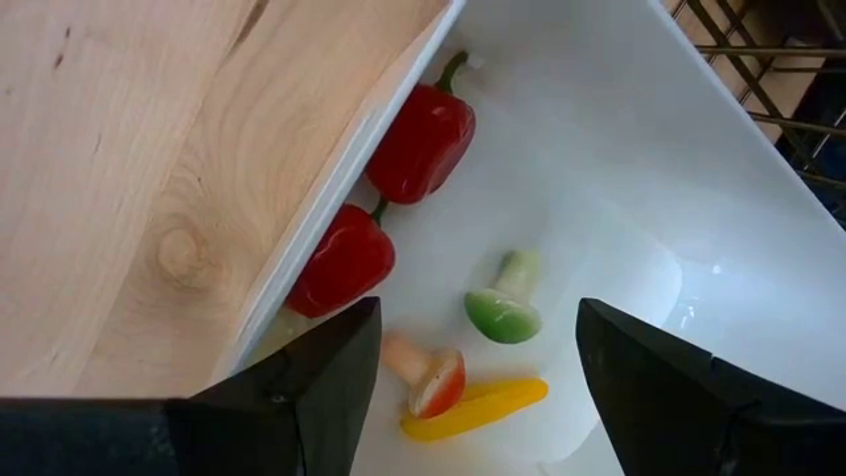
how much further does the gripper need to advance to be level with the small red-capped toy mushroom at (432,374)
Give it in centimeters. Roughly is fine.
about 4 cm
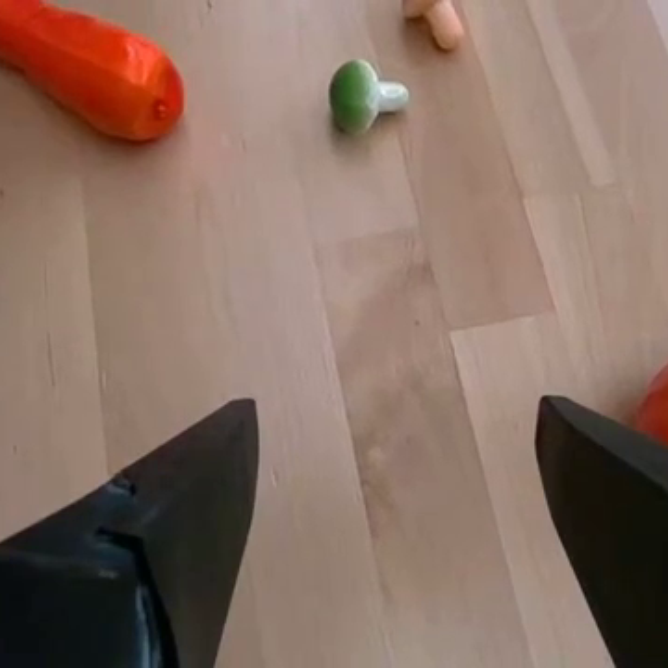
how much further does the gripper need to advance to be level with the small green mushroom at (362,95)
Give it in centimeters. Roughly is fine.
about 18 cm
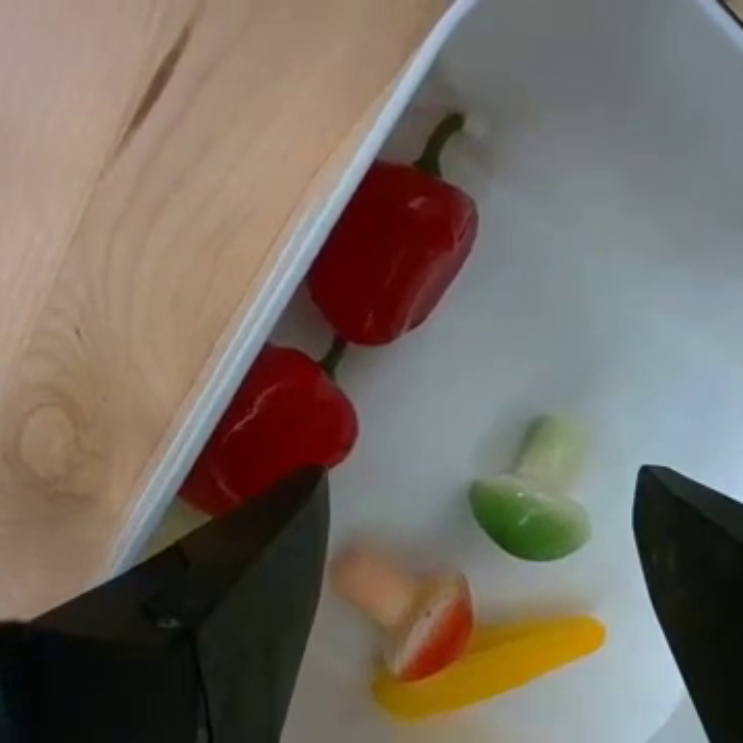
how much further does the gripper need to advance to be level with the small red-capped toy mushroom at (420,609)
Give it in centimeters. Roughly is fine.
about 4 cm
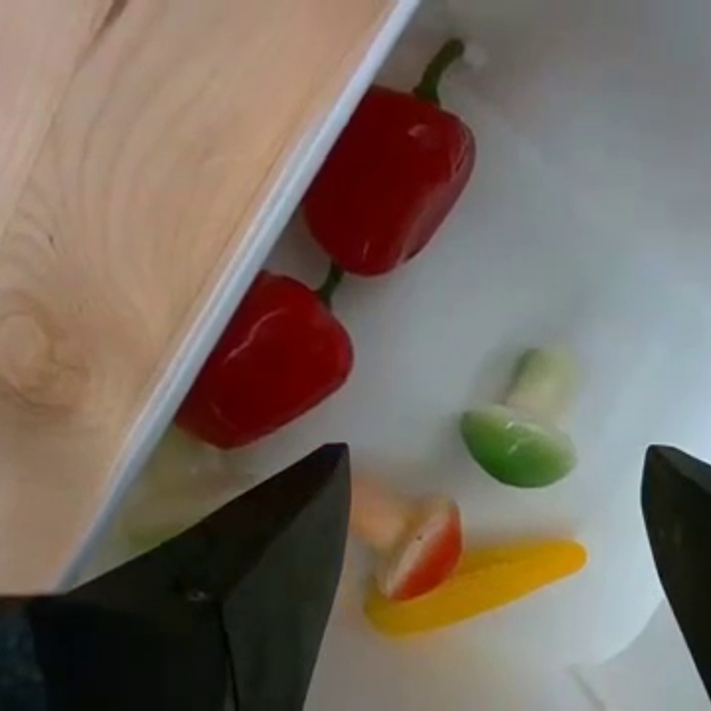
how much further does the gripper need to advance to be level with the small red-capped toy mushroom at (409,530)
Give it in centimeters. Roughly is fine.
about 5 cm
